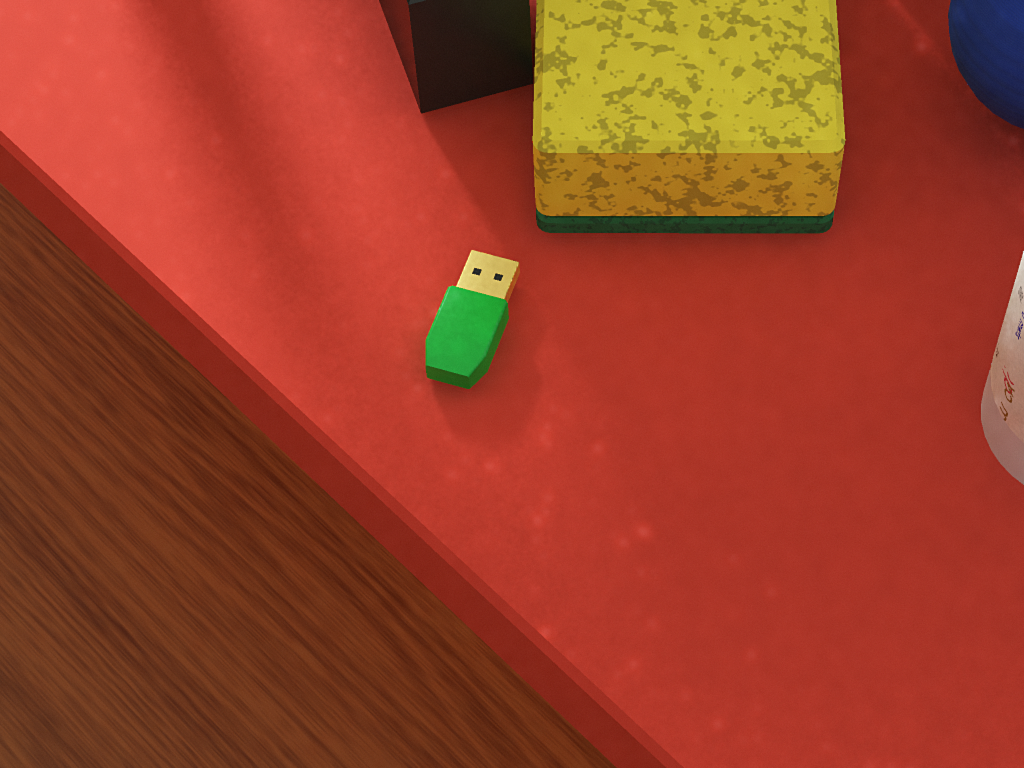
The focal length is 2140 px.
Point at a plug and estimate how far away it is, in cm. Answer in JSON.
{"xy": [471, 321], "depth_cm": 49.1}
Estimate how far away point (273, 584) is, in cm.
117.1
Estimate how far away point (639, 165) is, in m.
0.489
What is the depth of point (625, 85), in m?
0.492
